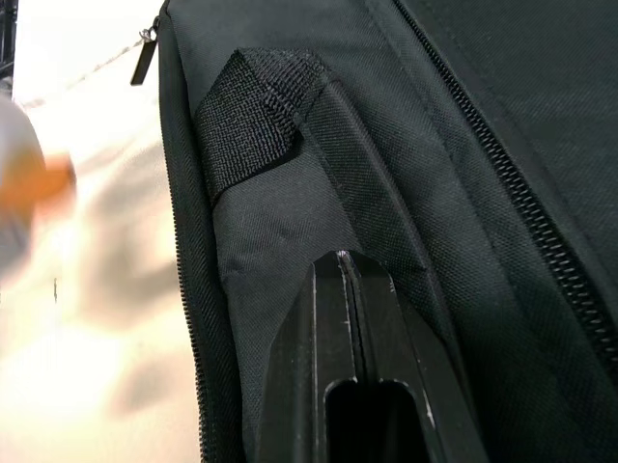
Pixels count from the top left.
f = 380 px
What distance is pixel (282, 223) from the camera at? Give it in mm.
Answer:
Approximately 112 mm
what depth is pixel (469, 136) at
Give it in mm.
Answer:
Approximately 96 mm
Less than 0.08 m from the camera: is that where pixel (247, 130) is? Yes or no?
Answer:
No
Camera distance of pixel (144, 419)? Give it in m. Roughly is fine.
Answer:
Approximately 0.14 m
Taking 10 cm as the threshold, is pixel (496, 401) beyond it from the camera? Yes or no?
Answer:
No
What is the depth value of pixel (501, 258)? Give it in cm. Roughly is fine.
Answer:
Approximately 8 cm
